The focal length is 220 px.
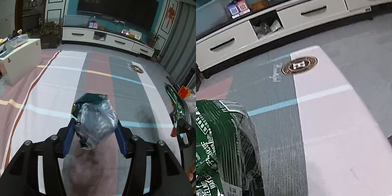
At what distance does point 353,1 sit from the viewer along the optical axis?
5.817ft

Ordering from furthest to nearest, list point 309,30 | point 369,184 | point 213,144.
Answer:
point 309,30
point 369,184
point 213,144

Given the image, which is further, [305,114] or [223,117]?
[305,114]

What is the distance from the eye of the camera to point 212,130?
0.366 ft

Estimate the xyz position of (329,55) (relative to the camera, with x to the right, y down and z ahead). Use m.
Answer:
(0.260, -0.303, 1.509)

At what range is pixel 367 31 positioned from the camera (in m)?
1.68

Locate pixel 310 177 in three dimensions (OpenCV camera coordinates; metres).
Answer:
(0.021, 0.088, 0.234)

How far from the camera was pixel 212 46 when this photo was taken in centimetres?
177.0

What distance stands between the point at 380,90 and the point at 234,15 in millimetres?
1341

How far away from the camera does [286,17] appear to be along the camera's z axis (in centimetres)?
177.4

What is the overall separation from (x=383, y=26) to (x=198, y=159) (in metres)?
1.91

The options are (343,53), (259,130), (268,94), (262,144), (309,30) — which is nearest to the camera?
(262,144)

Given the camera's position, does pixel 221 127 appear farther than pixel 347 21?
No

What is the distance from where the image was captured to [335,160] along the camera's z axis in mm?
245

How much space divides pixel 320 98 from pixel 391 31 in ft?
5.11

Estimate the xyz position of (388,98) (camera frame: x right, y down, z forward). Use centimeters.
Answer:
(44.9, -1.5, 96.2)

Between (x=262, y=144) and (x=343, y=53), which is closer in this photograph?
(x=262, y=144)

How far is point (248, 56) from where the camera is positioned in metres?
1.91

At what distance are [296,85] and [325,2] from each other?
5.216 ft

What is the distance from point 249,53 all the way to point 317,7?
73.9cm

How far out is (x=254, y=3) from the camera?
1.76 metres

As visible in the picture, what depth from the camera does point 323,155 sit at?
10.14 inches

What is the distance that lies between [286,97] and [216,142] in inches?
11.17
